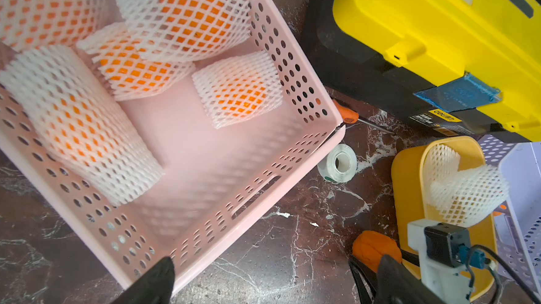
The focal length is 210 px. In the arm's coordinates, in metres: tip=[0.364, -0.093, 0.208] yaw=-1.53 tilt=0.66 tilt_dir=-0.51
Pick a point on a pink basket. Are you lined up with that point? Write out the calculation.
Pink basket: at (211, 196)
Going straight down, the gripper lands at: (223, 203)
Error right in the picture ≈ -0.012 m
Error up in the picture ≈ 0.007 m
Picture right, in the arm's axes = (cos(yaw), sin(yaw)) = (cos(-1.53), sin(-1.53)) = (0.041, -0.999)
Picture up, in the arm's axes = (-sin(yaw), cos(yaw)) = (0.999, 0.041)
Move = error right × picture right + error up × picture up = -0.012 × (0.041, -0.999) + 0.007 × (0.999, 0.041) = (0.007, 0.012) m
Goal = tip + move = (0.364, -0.093) + (0.007, 0.012) = (0.371, -0.081) m
Distance to move = √(0.007² + 0.012²) = 0.014 m
Lined up (within 0.02 m)? 0.014 < 0.02, so yes
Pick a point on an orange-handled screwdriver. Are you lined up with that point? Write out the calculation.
Orange-handled screwdriver: at (350, 116)
Going straight down, the gripper lands at: (223, 203)
Error right in the picture ≈ 0.192 m
Error up in the picture ≈ 0.114 m
Picture right, in the arm's axes = (cos(yaw), sin(yaw)) = (cos(-1.53), sin(-1.53)) = (0.041, -0.999)
Picture up, in the arm's axes = (-sin(yaw), cos(yaw)) = (0.999, 0.041)
Move = error right × picture right + error up × picture up = 0.192 × (0.041, -0.999) + 0.114 × (0.999, 0.041) = (0.122, -0.187) m
Goal = tip + move = (0.364, -0.093) + (0.122, -0.187) = (0.486, -0.280) m
Distance to move = √(0.122² + (-0.187)²) = 0.223 m
Lined up (within 0.02 m)? 0.223 ≥ 0.02, so no
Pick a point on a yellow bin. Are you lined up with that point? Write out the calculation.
Yellow bin: at (412, 210)
Going straight down, the gripper lands at: (223, 203)
Error right in the picture ≈ 0.288 m
Error up in the picture ≈ -0.024 m
Picture right, in the arm's axes = (cos(yaw), sin(yaw)) = (cos(-1.53), sin(-1.53)) = (0.041, -0.999)
Picture up, in the arm's axes = (-sin(yaw), cos(yaw)) = (0.999, 0.041)
Move = error right × picture right + error up × picture up = 0.288 × (0.041, -0.999) + (-0.024) × (0.999, 0.041) = (-0.012, -0.289) m
Goal = tip + move = (0.364, -0.093) + (-0.012, -0.289) = (0.352, -0.382) m
Distance to move = √((-0.012)² + (-0.289)²) = 0.289 m
Lined up (within 0.02 m)? 0.289 ≥ 0.02, so no
